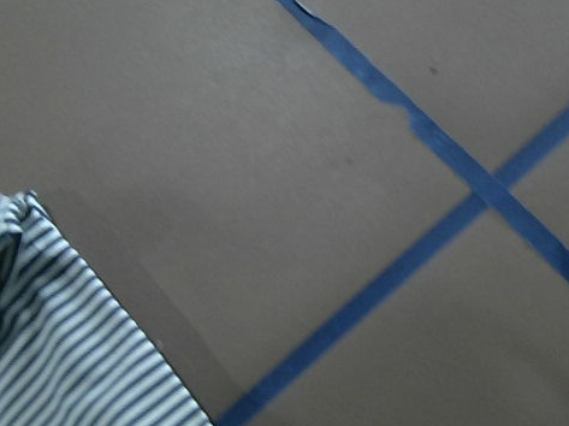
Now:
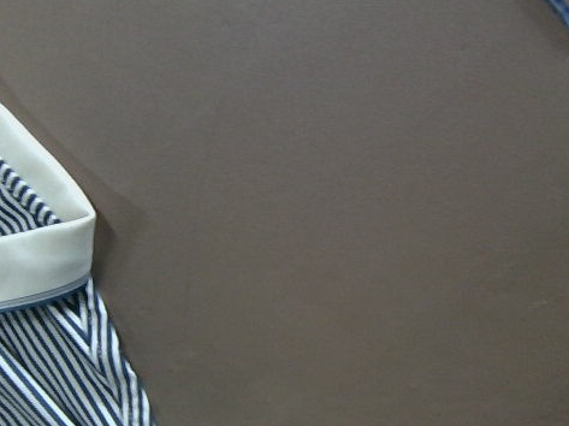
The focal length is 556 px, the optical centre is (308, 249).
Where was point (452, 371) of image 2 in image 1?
out of view
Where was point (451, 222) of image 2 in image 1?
out of view
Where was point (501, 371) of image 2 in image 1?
out of view
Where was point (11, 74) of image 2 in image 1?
out of view
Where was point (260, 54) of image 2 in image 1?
out of view
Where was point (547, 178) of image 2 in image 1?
out of view
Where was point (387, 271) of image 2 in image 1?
out of view
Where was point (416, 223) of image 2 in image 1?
out of view
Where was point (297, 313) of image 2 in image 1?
out of view
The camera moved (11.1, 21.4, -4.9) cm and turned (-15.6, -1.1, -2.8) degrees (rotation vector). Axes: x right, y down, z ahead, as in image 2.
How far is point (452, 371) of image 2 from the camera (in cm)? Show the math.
Match in image 1: out of view, so can't triangulate
Depth ≈ 27.8 cm
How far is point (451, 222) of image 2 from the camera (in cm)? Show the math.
Match in image 1: out of view, so can't triangulate
Depth ≈ 27.2 cm
